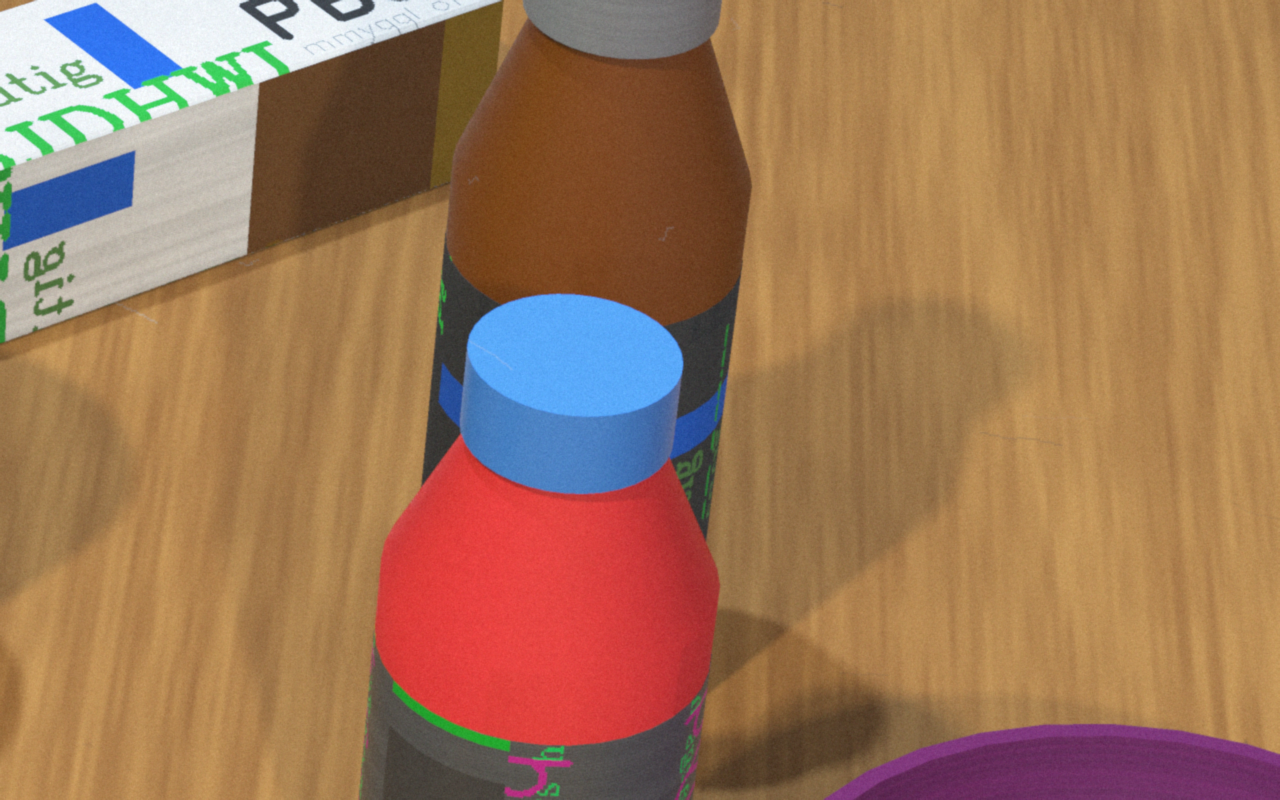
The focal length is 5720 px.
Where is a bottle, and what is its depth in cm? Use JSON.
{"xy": [547, 577], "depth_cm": 79.0}
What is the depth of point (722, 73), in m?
1.096
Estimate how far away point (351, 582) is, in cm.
94.9
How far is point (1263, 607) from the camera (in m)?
0.969
